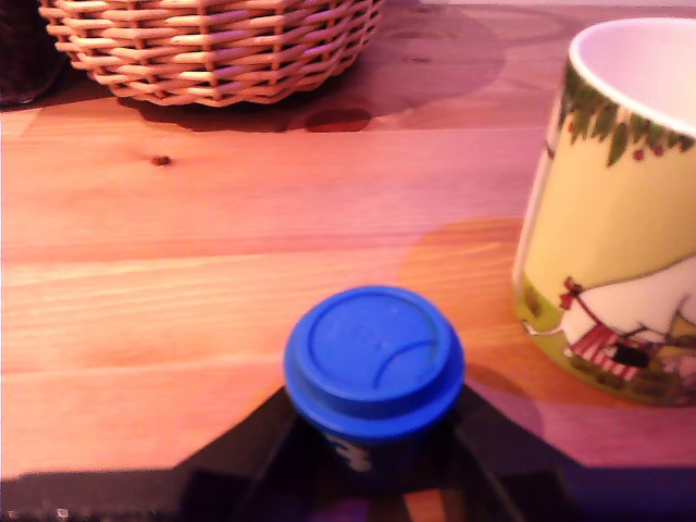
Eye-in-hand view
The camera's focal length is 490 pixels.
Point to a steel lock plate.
This photo doesn't show any steel lock plate.
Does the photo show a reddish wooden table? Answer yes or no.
yes
